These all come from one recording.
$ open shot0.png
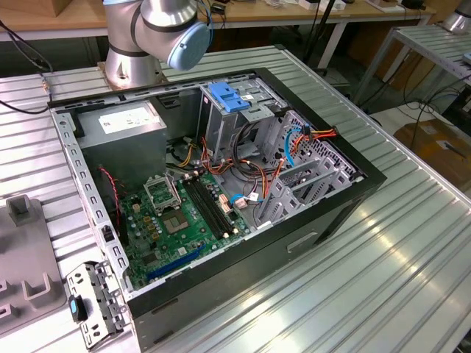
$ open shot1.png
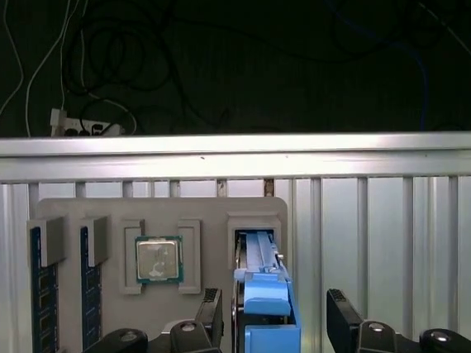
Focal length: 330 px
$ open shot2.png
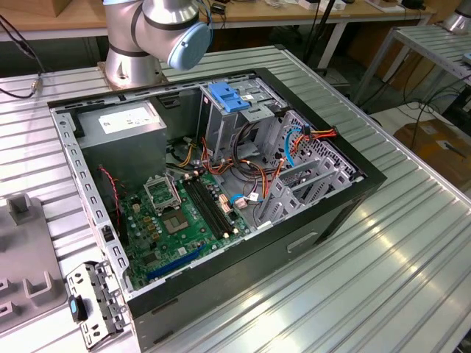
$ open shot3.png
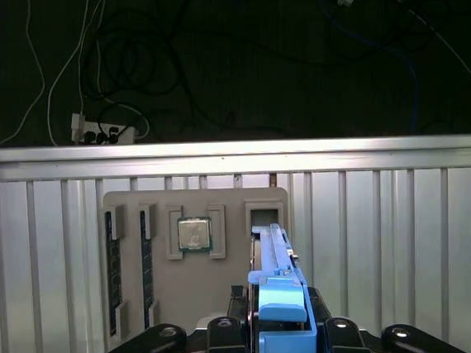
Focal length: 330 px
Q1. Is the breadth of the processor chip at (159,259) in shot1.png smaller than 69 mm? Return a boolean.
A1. true

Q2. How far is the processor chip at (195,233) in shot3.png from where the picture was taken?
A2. The processor chip at (195,233) in shot3.png sits about 352 mm away.

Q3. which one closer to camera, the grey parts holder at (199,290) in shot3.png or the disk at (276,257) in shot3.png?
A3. Should be the disk.

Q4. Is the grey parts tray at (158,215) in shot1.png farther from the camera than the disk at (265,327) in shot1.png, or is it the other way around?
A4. The grey parts tray sits farther back.

